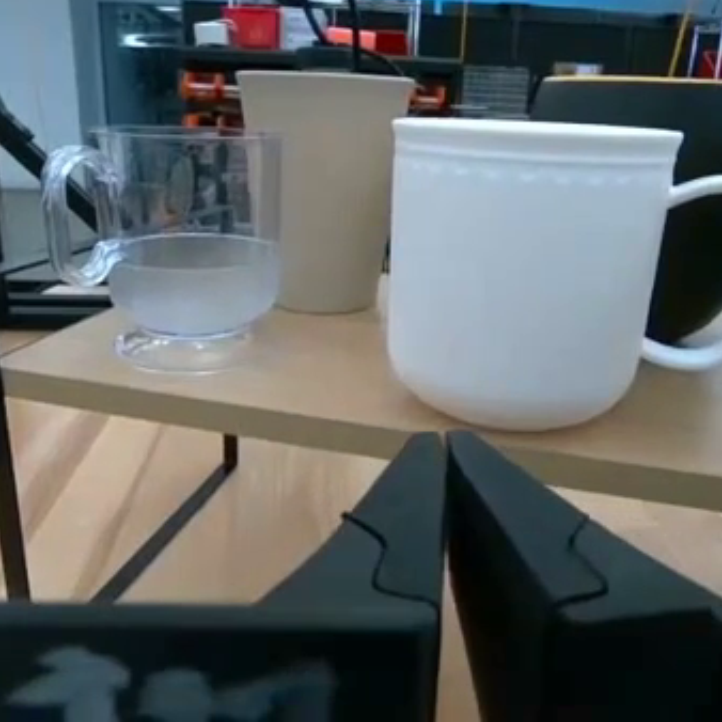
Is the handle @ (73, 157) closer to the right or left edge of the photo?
left
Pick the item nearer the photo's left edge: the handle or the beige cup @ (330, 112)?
the handle
